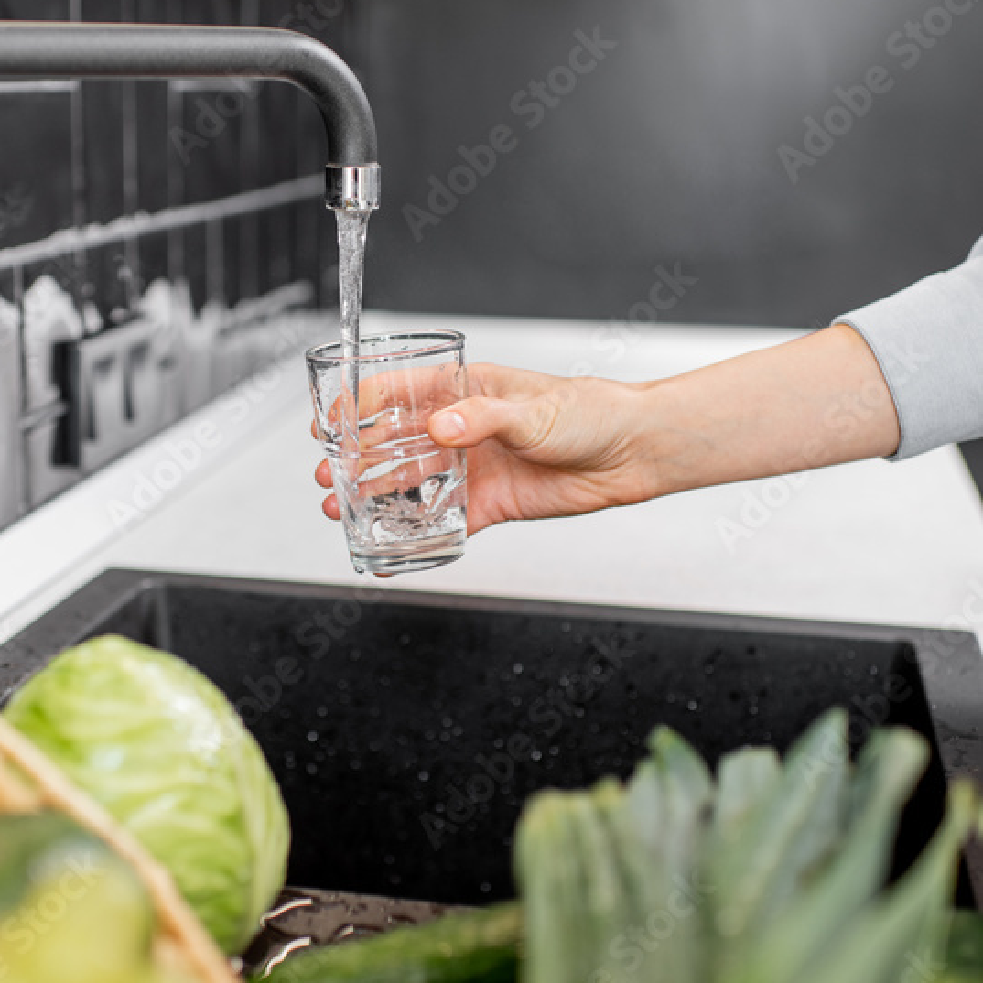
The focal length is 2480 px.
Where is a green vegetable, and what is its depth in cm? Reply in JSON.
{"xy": [165, 773], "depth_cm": 110.0}
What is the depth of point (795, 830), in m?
0.98
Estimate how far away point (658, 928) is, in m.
0.93
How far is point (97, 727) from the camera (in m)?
1.11
